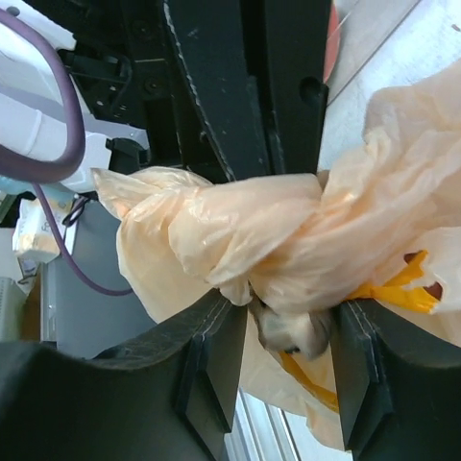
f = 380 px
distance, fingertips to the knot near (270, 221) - 2 inches
